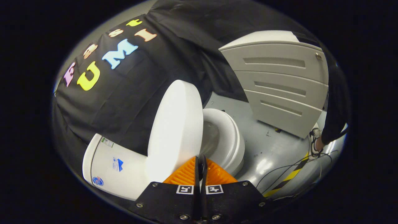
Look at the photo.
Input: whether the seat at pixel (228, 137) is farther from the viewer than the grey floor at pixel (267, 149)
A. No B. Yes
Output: A
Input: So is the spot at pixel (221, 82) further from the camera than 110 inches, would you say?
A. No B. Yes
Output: A
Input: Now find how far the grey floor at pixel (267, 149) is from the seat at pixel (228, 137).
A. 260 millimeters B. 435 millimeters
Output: B
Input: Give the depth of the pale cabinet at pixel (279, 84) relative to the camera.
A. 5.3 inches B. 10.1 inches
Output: B
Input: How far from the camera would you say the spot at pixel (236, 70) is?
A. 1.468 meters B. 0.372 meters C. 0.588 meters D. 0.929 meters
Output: B
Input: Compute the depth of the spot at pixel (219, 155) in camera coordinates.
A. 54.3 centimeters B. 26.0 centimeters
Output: B
